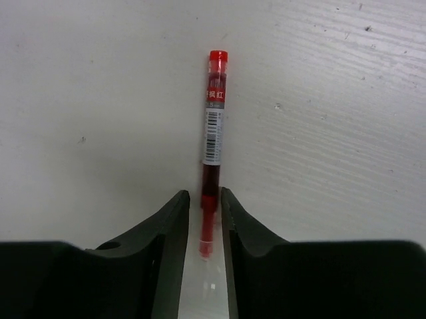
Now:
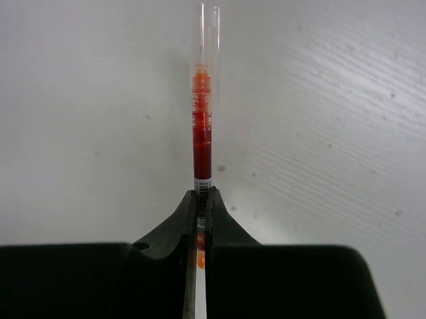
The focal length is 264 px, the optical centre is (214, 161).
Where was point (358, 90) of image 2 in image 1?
out of view
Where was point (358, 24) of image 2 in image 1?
out of view
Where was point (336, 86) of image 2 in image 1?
out of view
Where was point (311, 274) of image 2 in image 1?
on the gripper
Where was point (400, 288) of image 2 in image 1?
out of view
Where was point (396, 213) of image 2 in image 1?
out of view
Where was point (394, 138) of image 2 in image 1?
out of view
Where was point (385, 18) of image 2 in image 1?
out of view
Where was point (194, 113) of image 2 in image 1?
moved
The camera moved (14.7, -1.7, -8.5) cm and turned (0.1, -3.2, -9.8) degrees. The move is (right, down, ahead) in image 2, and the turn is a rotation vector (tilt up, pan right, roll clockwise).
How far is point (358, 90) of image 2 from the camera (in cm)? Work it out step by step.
In image 1: out of view, so can't triangulate
Estimated depth ≈ 17.9 cm
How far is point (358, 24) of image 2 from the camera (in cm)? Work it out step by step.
In image 1: out of view, so can't triangulate
Estimated depth ≈ 17.3 cm
